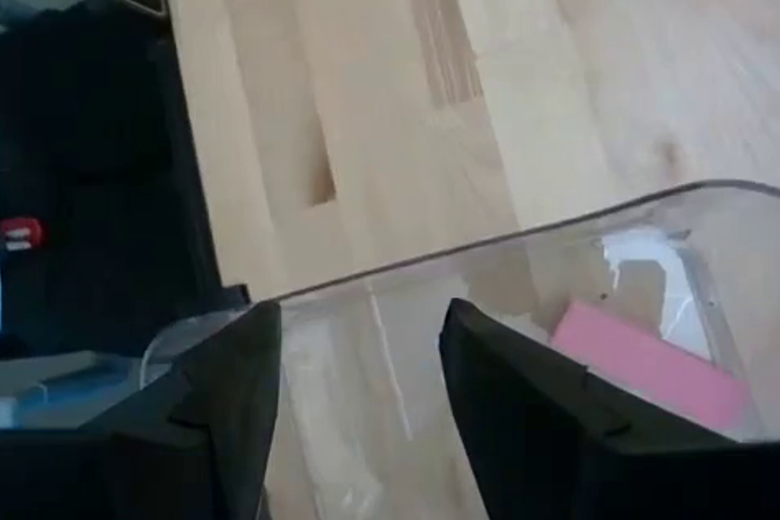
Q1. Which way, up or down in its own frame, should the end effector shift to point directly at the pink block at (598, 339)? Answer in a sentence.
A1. Shift down.

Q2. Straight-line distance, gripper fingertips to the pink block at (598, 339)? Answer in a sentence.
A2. It measures 20.0 centimeters.

